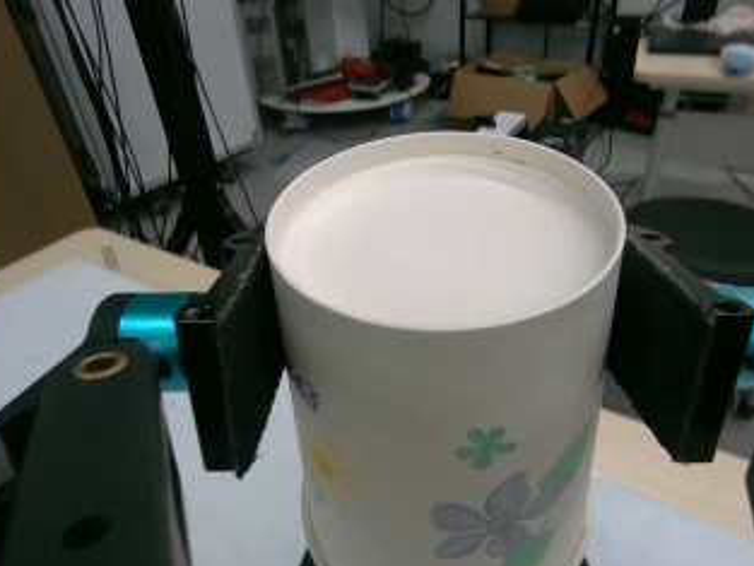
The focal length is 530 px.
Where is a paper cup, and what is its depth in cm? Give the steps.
Position in the image: (444, 234)
Opposite edges: (290, 355), (603, 355)
Size in pixels = 603 - 290 = 313 px
Physical size ≈ 5.2 cm
Distance from the camera = focal length × physical size / size in pixels = 530 × 5.2 / 313 = 8.8 cm
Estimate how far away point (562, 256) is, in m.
0.084
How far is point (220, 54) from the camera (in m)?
2.040
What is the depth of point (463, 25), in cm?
289.5
